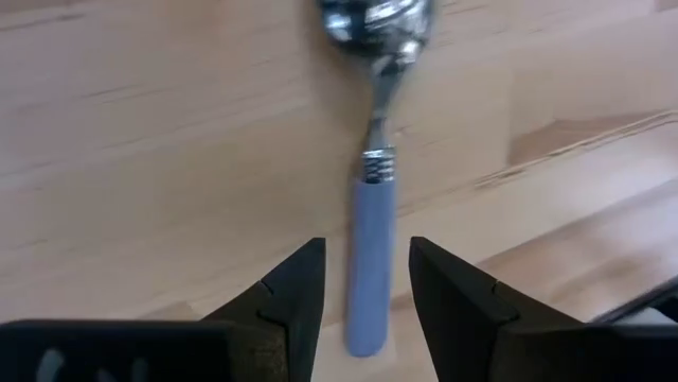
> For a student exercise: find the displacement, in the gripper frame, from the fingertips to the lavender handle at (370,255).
0.0 cm left, 0.3 cm down, 0.5 cm forward
